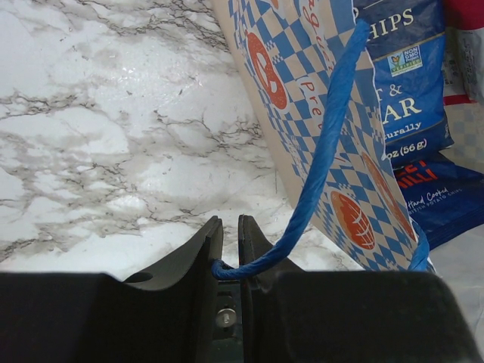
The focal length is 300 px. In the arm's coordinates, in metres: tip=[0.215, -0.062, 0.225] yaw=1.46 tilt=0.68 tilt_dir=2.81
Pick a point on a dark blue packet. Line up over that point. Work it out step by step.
Dark blue packet: pixel (442, 192)
Where the gripper would land: (205, 163)
Offset right in the picture: about 0.187 m
Offset up in the picture: about -0.008 m
Picture right, in the arm's axes = (cos(yaw), sin(yaw)) = (cos(1.46), sin(1.46)) = (0.111, 0.994)
Picture up, in the arm's axes = (-sin(yaw), cos(yaw)) = (-0.994, 0.111)
Move = offset right * picture right + offset up * picture up = 0.187 * (0.111, 0.994) + (-0.008) * (-0.994, 0.111) = (0.029, 0.185) m
New position = tip + move = (0.215, -0.062) + (0.029, 0.185) = (0.244, 0.123) m
Distance to move = sqrt(0.029^2 + 0.185^2) = 0.187 m
Lined up before the move (within 0.02 m)? 0.187 >= 0.02, so no
